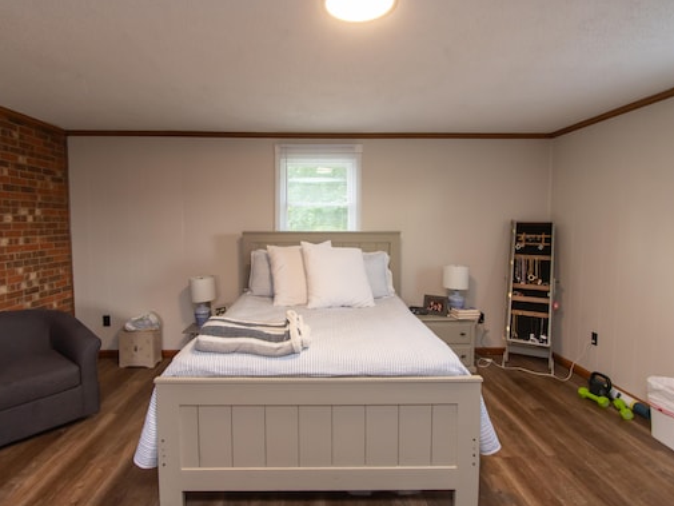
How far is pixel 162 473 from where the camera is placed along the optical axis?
5.89 ft

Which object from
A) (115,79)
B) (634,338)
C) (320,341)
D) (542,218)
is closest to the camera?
(320,341)

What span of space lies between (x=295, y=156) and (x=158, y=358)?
2.35 m

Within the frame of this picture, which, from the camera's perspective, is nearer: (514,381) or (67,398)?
(67,398)

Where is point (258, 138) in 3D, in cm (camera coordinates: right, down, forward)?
(-76, -110, 388)

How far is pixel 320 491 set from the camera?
78.5 inches

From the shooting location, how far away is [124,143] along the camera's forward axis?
3.84 m

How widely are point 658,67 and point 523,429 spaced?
228 centimetres

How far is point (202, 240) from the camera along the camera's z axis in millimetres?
3912

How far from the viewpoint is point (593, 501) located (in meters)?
1.94

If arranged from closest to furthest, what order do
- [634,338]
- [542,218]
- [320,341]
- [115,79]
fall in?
[320,341] → [115,79] → [634,338] → [542,218]

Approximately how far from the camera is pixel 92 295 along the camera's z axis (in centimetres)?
389

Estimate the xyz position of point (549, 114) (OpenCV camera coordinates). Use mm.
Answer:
(1682, -1099, 3257)

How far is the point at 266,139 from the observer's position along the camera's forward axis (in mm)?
3894

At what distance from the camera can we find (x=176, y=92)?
2707 millimetres

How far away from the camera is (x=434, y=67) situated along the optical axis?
7.51ft

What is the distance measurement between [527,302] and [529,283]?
18cm

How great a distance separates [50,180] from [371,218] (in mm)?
2949

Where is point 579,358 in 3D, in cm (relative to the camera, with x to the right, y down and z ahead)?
(214, 93, 357)

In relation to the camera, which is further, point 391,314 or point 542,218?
point 542,218

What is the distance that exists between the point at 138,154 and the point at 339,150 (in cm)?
193

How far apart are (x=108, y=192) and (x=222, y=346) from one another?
9.06ft

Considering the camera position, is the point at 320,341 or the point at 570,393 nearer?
the point at 320,341
